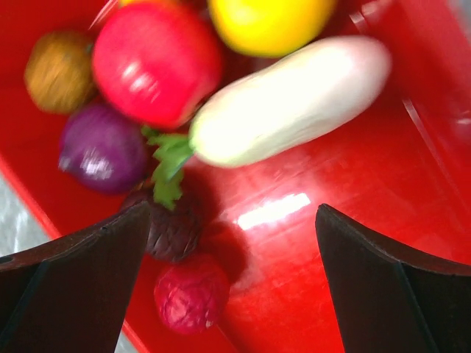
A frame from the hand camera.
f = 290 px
1. In gripper-forward terms, how far away is the red tray at column 393, row 168 from the tips? No need to be exact.
6 cm.
2. In gripper-forward terms, how far away is the food at column 57, row 73 from the tips? No need to be exact.
12 cm.
3. In gripper-forward terms, how far away is the white vegetable at column 295, row 101 from the tips? No need to be exact.
6 cm.
4. In gripper-forward terms, how far away is the red fruit at column 157, row 60 from the tips? No need to be exact.
7 cm.
5. how far is the red tray at column 393, row 168 off the gripper centerline, left or right? No need to be exact.
It's 11 cm to the right.
6. How far do the fingertips need to slide left or right to match up with the food at column 57, row 73? No need to be exact.
For the food at column 57, row 73: 13 cm to the left.
